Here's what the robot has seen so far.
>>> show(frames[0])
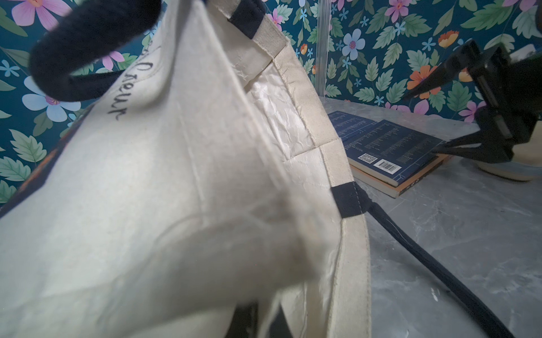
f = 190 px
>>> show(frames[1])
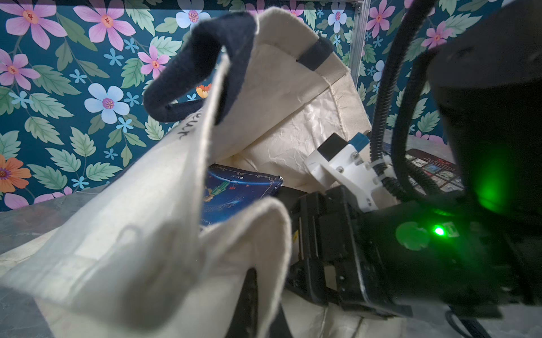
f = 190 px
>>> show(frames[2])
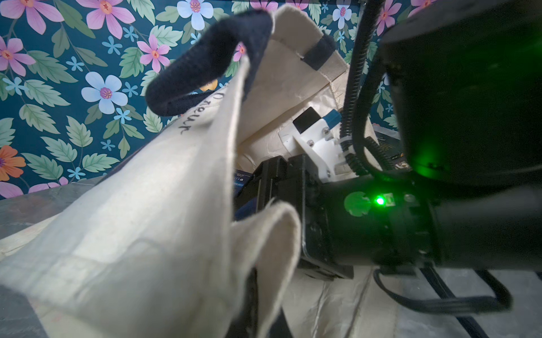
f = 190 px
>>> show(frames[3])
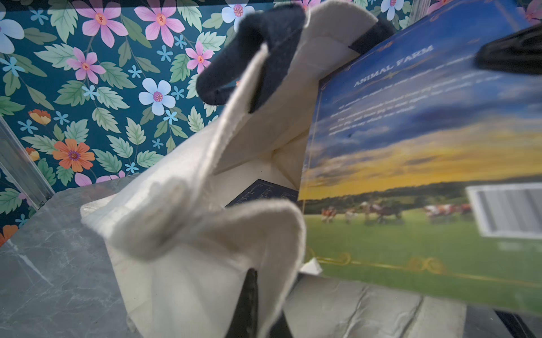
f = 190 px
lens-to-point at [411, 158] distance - 9 cm
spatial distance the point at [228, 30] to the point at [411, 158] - 55 cm
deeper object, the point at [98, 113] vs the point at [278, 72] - the point at [98, 113]
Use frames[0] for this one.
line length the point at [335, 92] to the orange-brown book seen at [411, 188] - 55 cm
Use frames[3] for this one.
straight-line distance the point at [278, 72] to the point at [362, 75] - 11 cm
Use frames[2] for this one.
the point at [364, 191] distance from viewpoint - 11 cm
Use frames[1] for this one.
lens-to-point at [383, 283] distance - 11 cm
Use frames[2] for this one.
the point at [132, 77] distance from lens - 46 cm
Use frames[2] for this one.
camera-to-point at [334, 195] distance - 12 cm
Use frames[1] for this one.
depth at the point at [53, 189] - 47 cm
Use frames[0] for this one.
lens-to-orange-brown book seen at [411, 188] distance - 32 cm
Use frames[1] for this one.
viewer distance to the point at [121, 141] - 50 cm
